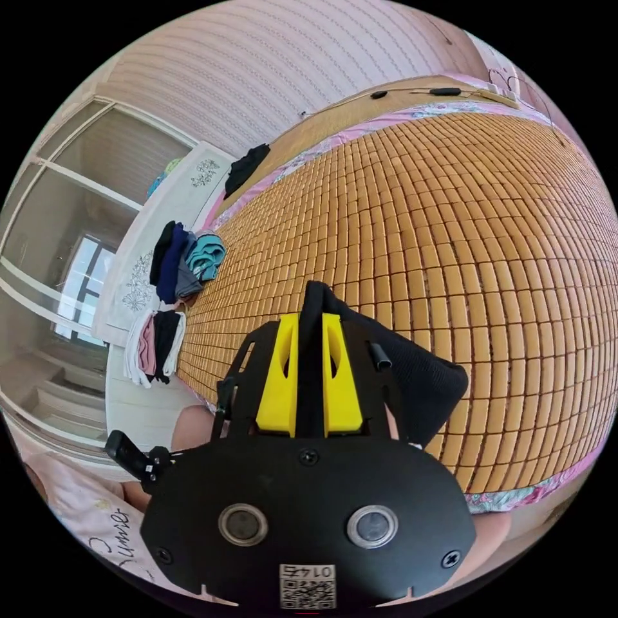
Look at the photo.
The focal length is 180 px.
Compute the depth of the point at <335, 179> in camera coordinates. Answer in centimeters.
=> 35.0 centimeters.
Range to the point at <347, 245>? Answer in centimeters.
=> 27.7 centimeters.
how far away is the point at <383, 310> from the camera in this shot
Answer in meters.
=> 0.208 meters.
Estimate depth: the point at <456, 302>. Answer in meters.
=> 0.157 meters.
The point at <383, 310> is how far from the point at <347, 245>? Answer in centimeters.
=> 13.0 centimeters.
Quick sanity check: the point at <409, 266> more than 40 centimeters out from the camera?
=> No.
